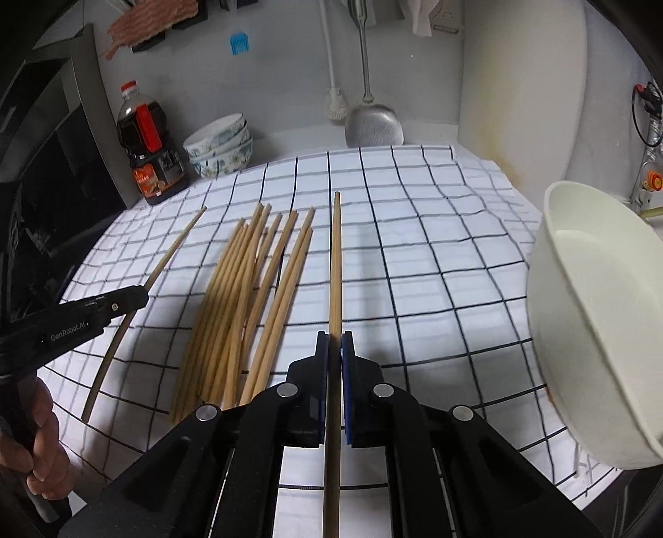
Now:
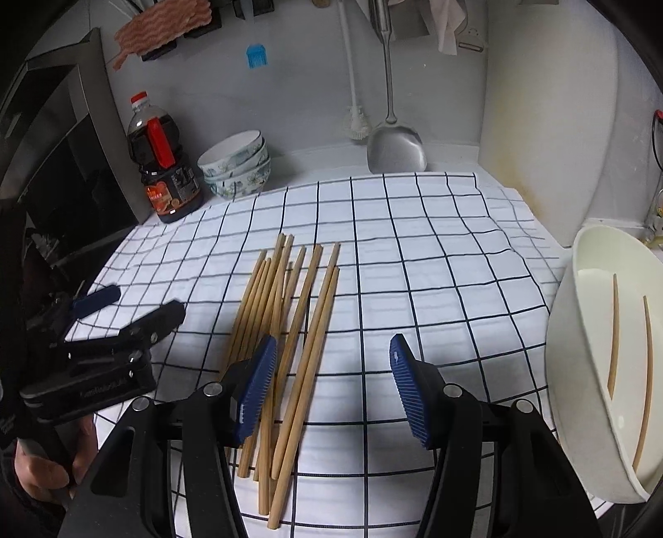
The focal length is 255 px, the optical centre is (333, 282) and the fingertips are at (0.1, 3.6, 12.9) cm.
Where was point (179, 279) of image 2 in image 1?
[162, 251]
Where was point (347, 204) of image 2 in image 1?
[324, 175]
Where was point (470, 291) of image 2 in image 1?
[444, 247]
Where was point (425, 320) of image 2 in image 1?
[397, 272]
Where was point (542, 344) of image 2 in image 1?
[522, 297]
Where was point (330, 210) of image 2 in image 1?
[307, 182]
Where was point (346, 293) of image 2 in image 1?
[318, 250]
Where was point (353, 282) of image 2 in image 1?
[326, 241]
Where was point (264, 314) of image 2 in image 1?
[237, 273]
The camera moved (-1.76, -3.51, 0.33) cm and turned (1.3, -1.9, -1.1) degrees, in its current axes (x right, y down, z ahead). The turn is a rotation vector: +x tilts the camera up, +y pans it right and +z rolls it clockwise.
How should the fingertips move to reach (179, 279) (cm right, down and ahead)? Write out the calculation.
Match in image 1: (162, 251)
Lens distortion: too large to triangulate
Estimated depth ≈ 28.7 cm
Right of the camera ≈ -19.9 cm
Down from the camera ≈ -0.4 cm
From the fingertips = (right, down, depth) − fingertips = (-19.9, -0.4, 28.7) − (0.1, 3.6, 12.9) = (-20.0, -4.0, 15.8) cm
Is that point where the fingertips would close? no
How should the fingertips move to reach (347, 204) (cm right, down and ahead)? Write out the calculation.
Match in image 1: (324, 175)
Lens distortion: too large to triangulate
Estimated depth ≈ 33.1 cm
Right of the camera ≈ 1.9 cm
Down from the camera ≈ -10.4 cm
From the fingertips = (right, down, depth) − fingertips = (1.9, -10.4, 33.1) − (0.1, 3.6, 12.9) = (1.8, -14.0, 20.2) cm
Is that point where the fingertips would close? no
